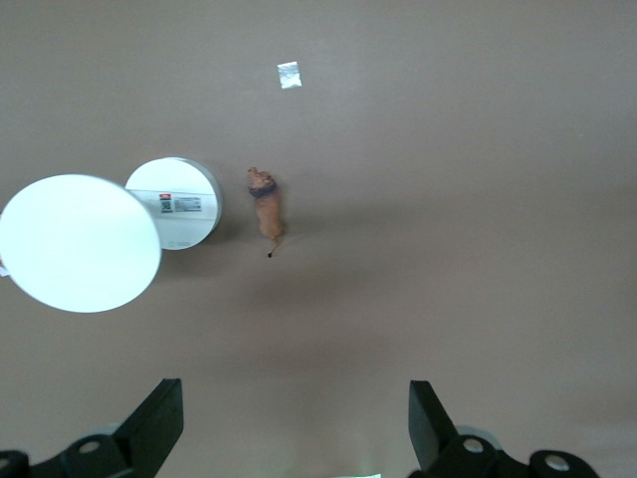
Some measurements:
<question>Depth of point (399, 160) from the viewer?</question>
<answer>522 mm</answer>
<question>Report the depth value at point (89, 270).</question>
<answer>321 mm</answer>
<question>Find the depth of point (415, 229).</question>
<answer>548 mm</answer>
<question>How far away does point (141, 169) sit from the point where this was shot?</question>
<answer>474 mm</answer>
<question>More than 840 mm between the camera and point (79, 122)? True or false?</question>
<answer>false</answer>
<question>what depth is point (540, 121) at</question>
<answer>516 mm</answer>
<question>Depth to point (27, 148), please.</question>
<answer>495 mm</answer>
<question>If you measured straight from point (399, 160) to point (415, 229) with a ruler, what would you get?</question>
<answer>100 mm</answer>
